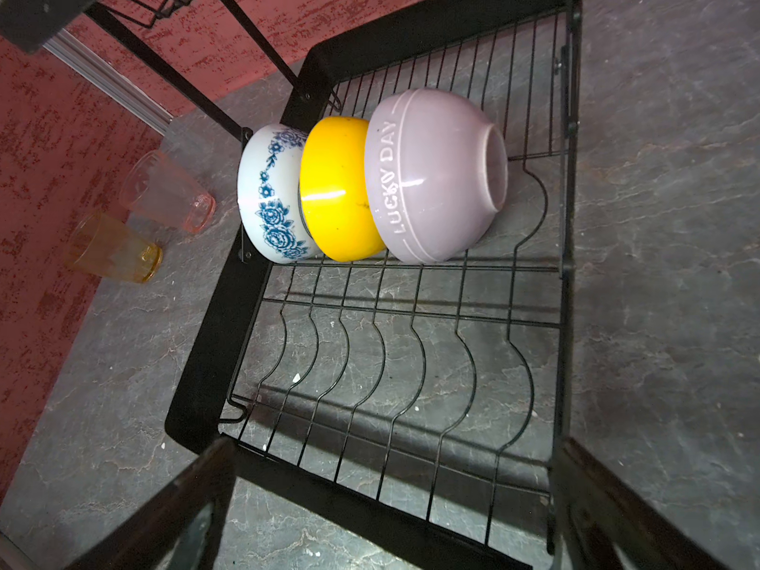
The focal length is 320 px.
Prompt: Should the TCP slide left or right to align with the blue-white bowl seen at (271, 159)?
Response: Left

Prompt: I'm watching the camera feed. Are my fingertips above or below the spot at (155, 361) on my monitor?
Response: Below

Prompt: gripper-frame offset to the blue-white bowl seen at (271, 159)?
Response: Left by 87 mm, then up by 50 mm, then forward by 201 mm

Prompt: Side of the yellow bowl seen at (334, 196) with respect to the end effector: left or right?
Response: Left

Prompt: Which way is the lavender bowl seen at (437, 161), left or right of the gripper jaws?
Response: Right

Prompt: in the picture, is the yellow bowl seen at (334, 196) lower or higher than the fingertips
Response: Higher

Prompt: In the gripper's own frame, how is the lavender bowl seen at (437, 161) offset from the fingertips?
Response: Right by 30 mm, then up by 59 mm, then forward by 129 mm

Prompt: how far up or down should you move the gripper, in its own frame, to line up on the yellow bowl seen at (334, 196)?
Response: Up by 32 mm

